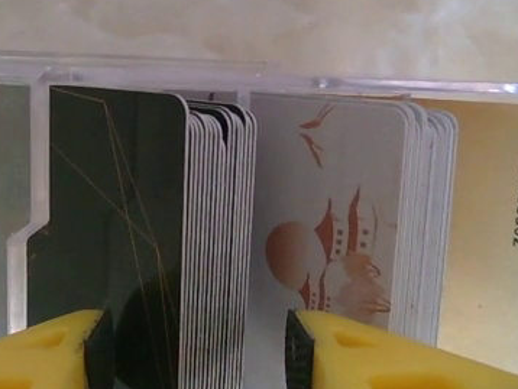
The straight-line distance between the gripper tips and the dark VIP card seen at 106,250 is 22 millimetres.
